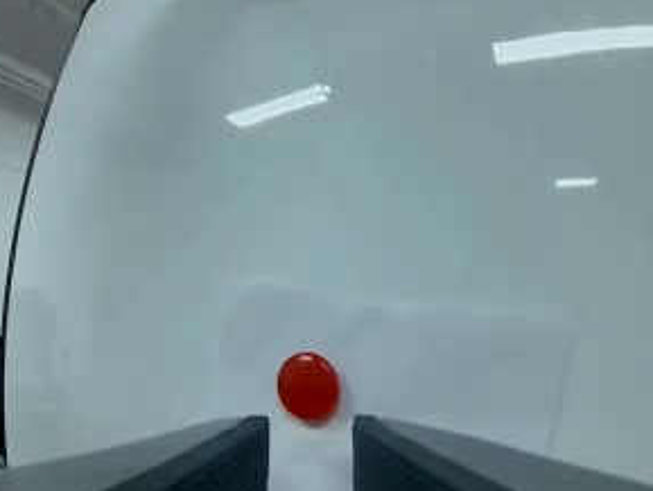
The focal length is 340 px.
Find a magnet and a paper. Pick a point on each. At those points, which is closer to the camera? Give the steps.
Magnet: at (308, 385), depth ≈ 13.9 cm
Paper: at (457, 351), depth ≈ 11.8 cm
Compare the depths: 11.8 < 13.9
Closer: paper
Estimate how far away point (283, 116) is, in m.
0.180
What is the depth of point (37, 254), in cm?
33.1
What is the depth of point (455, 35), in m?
0.140
